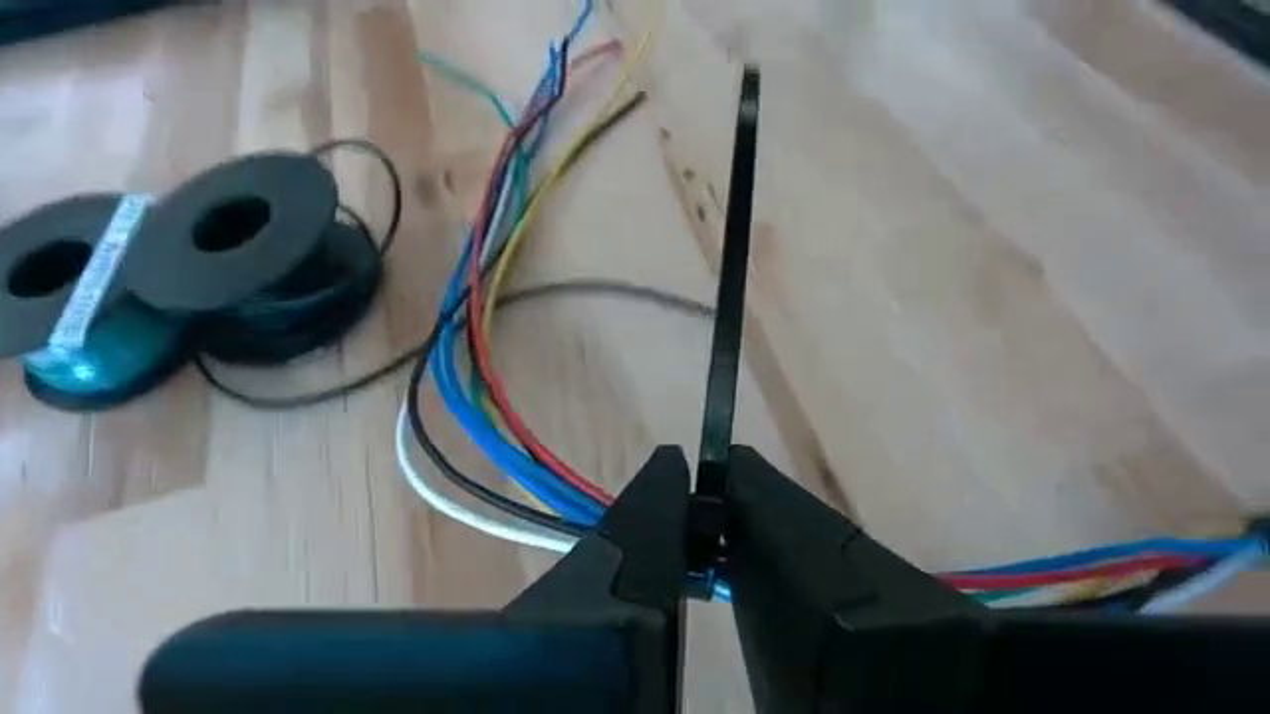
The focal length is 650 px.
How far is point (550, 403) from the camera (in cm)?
19.8
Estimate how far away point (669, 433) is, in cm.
18.9
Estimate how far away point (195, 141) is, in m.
0.292
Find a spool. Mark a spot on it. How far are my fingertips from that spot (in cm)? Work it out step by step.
Where the fingertips would meet: at (699, 476), depth ≈ 11.0 cm
Spool: at (253, 264), depth ≈ 19.2 cm
Forward = object depth − fingertip depth = 19.2 − 11.0 = 8.2 cm
Right of the fingertips ≈ -12.6 cm
Down from the fingertips ≈ -4.9 cm
Straight-line distance = √(forward² + right² + down²) = √(8.2² + (-12.6)² + (-4.9)²) = 15.8 cm
